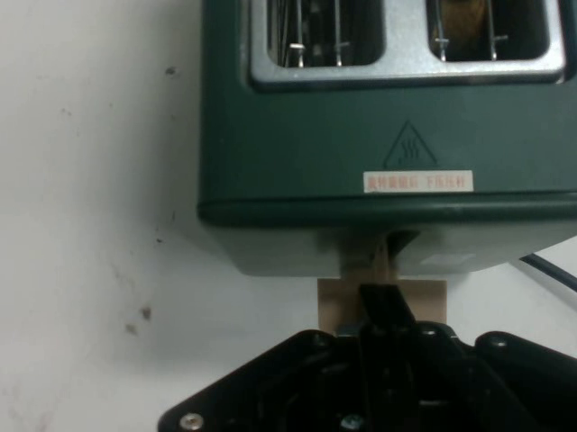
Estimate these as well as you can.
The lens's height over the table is 31.3 centimetres.
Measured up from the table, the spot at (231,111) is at 16.1 centimetres.
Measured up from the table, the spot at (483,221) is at 15.7 centimetres.
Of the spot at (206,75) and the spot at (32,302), the spot at (32,302) is lower.
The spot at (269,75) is 16.3 centimetres above the table.
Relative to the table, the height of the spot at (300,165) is 16.2 centimetres.
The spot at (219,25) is 16.0 centimetres above the table.
